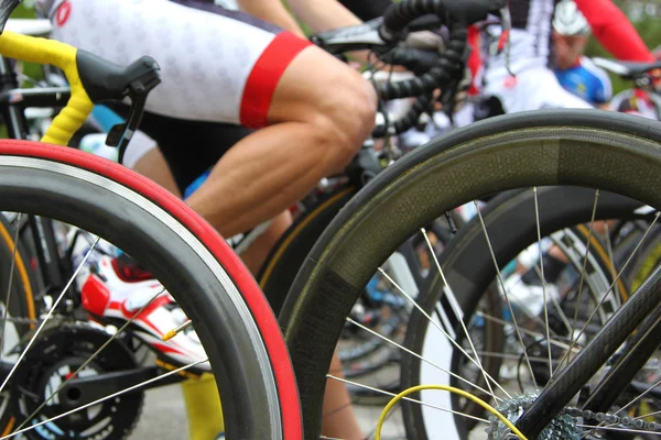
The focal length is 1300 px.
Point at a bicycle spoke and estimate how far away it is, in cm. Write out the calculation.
Pixel: (543, 278)
Opposite edges: (534, 186), (552, 377)
Span in pixels = sqrt((552 - 534)**2 + (377 - 186)**2) = 192 px
Actual span ~ 20.8 cm
Distance = focal length * actual span / span in pixels = 1300 * 20.8 / 192 = 140.8 cm
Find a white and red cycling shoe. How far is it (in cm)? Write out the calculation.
Pixel: (127, 301)
Opposite edges: (90, 267), (209, 369)
Span in pixels = sqrt((209 - 90)**2 + (369 - 267)**2) = 157 px
Actual span ~ 20.5 cm
Distance = focal length * actual span / span in pixels = 1300 * 20.5 / 157 = 169.7 cm
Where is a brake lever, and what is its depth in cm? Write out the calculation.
Pixel: (134, 112)
Opposite edges: (118, 160), (153, 69)
Span in pixels = sqrt((153 - 118)**2 + (160 - 69)**2) = 97 px
Actual span ~ 11.3 cm
Distance = focal length * actual span / span in pixels = 1300 * 11.3 / 97 = 151.4 cm
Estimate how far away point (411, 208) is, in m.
1.413
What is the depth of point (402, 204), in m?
1.411
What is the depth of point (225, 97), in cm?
165.6
